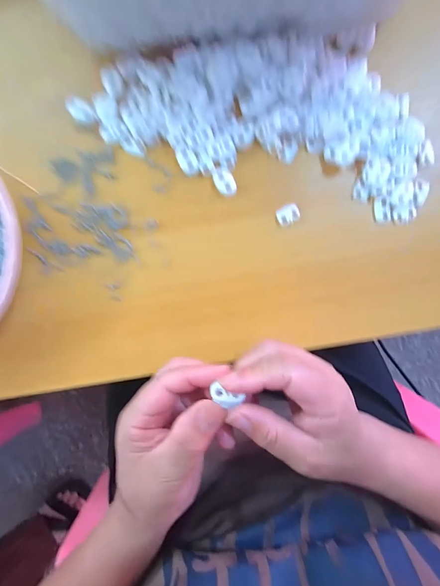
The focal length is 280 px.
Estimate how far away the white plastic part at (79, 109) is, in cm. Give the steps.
Edge pixels: (71, 96), (91, 125)
True span ~ 2.9 cm
Span in pixels = sqrt((91 - 71)**2 + (125 - 96)**2) = 35 px
Distance = focal length * true span / span in pixels = 280 * 2.9 / 35 = 23.2 cm
